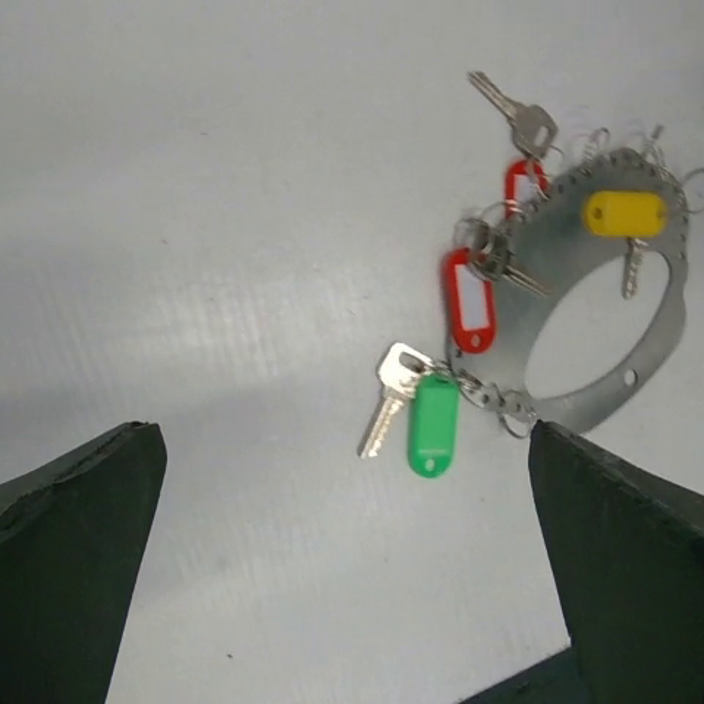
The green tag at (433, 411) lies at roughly 28cm from the camera.
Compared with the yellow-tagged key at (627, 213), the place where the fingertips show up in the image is lower.
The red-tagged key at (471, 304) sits 29cm from the camera.
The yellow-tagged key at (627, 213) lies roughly 24cm from the fingertips.
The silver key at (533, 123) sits 23cm from the gripper's fingertips.
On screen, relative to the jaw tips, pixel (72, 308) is higher.
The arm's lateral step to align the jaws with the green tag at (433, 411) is 4cm right.
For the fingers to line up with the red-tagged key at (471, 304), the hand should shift 6cm right.
